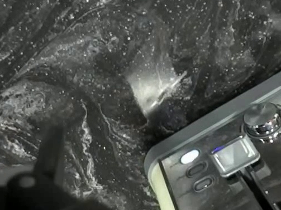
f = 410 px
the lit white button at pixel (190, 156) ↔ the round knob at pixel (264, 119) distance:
6.9cm
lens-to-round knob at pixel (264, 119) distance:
31.3cm
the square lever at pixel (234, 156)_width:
3.1cm
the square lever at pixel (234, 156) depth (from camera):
29.9cm
